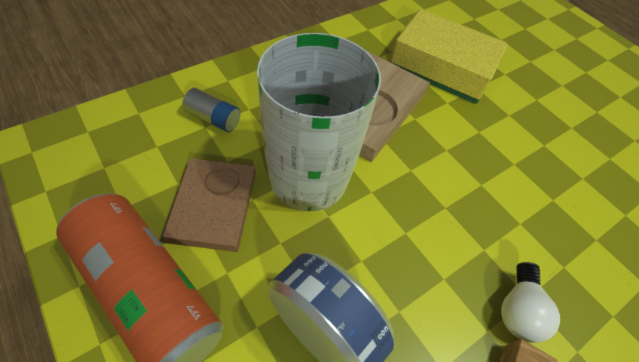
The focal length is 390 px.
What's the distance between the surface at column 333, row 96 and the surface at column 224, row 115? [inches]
4.3 inches

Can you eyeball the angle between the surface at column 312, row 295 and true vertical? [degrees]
77 deg

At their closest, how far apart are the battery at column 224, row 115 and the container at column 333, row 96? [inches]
2.1 inches

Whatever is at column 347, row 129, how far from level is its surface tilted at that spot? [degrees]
90 deg

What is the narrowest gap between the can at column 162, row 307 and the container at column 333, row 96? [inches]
3.9 inches

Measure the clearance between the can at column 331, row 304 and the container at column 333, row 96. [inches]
2.3 inches

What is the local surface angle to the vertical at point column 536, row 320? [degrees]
56 deg

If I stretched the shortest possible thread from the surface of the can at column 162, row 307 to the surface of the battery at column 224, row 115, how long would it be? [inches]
4.3 inches

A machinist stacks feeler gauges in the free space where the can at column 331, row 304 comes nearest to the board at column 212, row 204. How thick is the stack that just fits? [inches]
2.1 inches

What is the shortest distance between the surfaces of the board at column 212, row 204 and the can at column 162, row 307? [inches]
0.3 inches

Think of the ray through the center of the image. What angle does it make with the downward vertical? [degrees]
34 deg

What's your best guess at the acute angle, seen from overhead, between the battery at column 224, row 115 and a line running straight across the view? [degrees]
28 deg

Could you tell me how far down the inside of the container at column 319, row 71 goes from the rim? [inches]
4.8 inches

